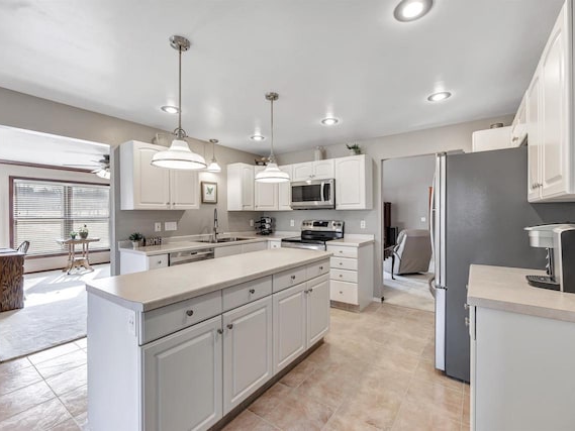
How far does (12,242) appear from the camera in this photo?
5.97 meters

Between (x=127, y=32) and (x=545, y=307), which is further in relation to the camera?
(x=127, y=32)

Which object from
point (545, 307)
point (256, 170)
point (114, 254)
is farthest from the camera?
point (256, 170)

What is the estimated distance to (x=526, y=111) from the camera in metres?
1.83

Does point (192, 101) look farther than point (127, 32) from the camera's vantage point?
Yes

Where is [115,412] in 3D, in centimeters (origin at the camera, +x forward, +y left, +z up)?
(140, 86, -99)

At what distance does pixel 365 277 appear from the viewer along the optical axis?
383cm

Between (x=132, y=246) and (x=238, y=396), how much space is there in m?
2.39

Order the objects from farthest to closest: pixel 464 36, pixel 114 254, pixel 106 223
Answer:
1. pixel 106 223
2. pixel 114 254
3. pixel 464 36

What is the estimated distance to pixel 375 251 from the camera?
4118mm

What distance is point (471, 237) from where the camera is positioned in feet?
6.72

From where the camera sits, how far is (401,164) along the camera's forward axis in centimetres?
737

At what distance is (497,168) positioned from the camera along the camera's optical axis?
1.96 m

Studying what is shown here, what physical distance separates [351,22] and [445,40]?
684 millimetres

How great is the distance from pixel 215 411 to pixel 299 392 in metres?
0.71

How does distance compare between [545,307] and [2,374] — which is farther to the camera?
[2,374]

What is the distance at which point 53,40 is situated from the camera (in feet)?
6.07

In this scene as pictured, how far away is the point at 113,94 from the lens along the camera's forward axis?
2.66 m

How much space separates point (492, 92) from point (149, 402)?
353 centimetres

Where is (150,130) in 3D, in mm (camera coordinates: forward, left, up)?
(3664, 1818, 1128)

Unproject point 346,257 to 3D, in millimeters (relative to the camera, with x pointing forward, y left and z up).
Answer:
(3710, -811, -582)

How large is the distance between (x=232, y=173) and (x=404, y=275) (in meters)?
4.10

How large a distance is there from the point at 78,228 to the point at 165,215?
4.66 metres
